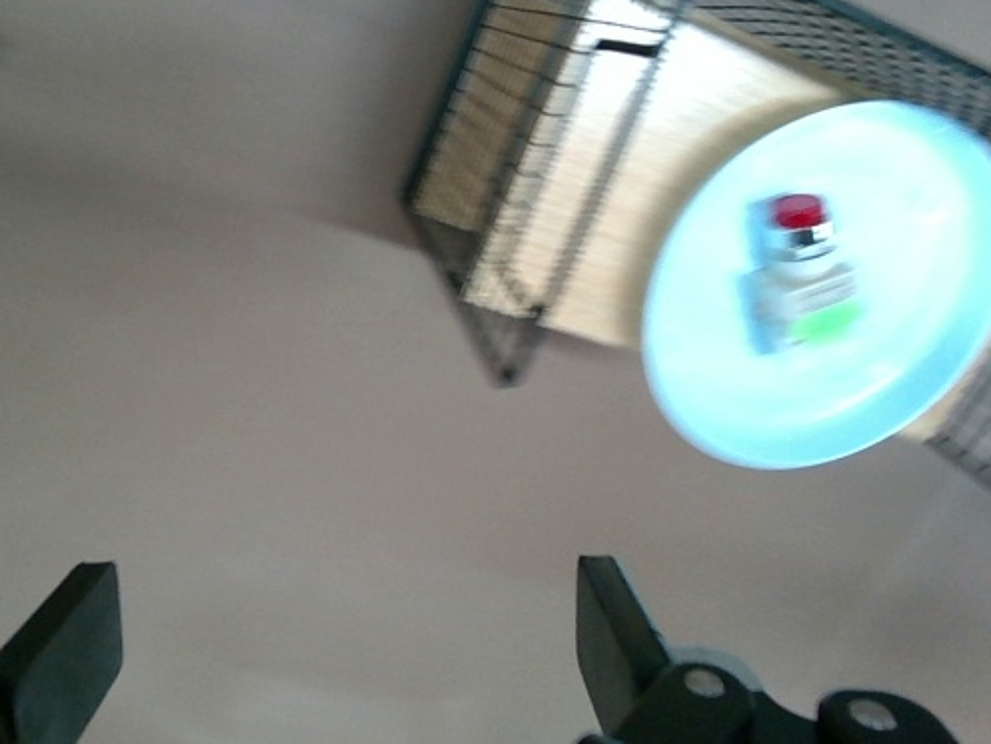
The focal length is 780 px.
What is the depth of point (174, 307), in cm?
50.5
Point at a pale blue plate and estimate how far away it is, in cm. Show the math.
Pixel: (908, 179)
Edges: (681, 432), (976, 136)
Apparent span = √((976 - 681)² + (432 - 136)²) = 418 px
Physical span ≈ 18.7 cm
Depth = focal length · physical span / apparent span = 780 · 18.7 / 418 = 34.9 cm
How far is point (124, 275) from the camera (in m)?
0.49
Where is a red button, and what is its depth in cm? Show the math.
Pixel: (798, 213)
Edges: (774, 212), (826, 212)
Apparent span = 826 - 774 = 52 px
Physical span ≈ 2.2 cm
Depth = focal length · physical span / apparent span = 780 · 2.2 / 52 = 33.0 cm
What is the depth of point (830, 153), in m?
0.35
